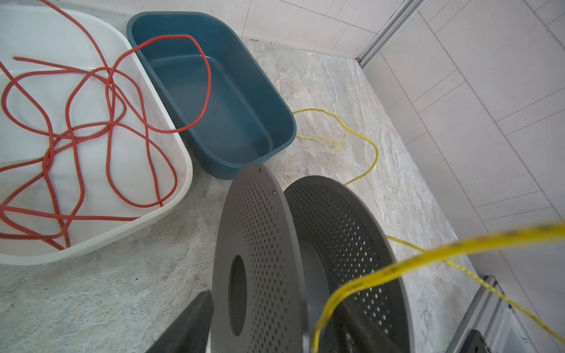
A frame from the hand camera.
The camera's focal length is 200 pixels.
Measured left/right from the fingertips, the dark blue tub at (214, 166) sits 7 centimeters left.
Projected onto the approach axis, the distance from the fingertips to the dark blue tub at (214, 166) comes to 17 centimeters.
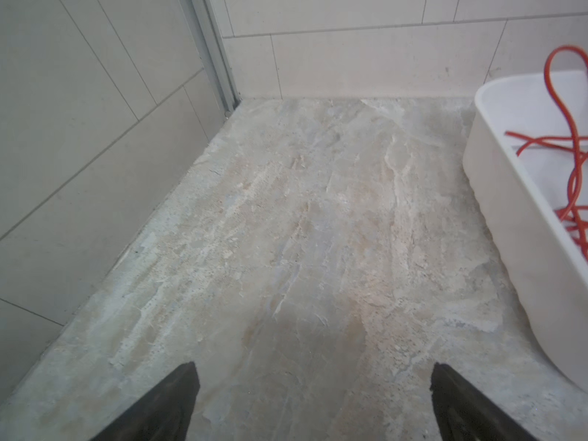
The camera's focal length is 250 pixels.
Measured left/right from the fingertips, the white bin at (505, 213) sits 13 centimeters right.
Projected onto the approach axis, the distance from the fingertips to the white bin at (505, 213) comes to 9 centimeters.
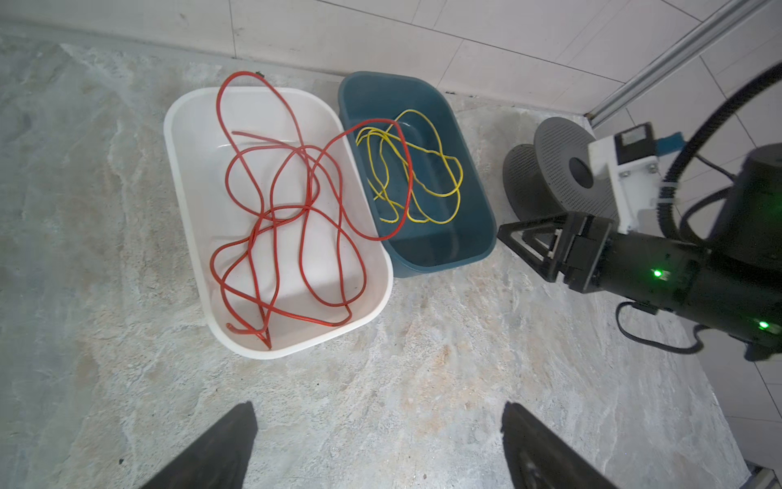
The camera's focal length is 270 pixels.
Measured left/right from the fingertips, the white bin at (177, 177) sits 16 centimeters left.
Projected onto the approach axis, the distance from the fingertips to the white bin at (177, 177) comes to 17 centimeters.
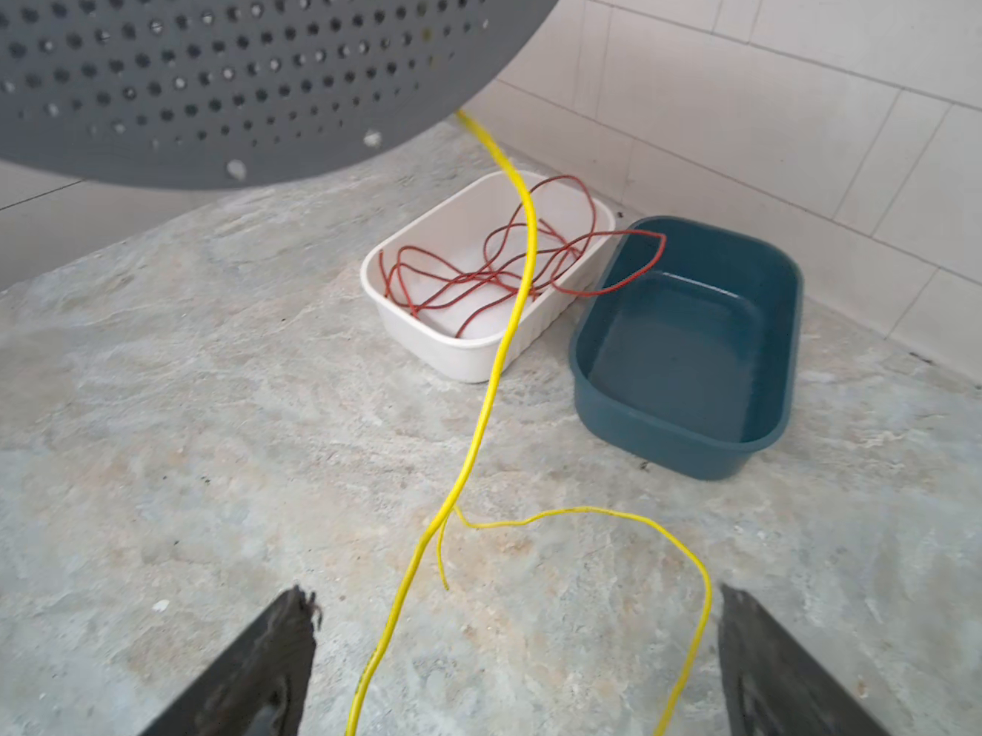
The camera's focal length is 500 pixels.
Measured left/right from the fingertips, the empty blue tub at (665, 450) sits 12 centimeters right.
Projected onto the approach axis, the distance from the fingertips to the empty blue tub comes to 23 centimeters.
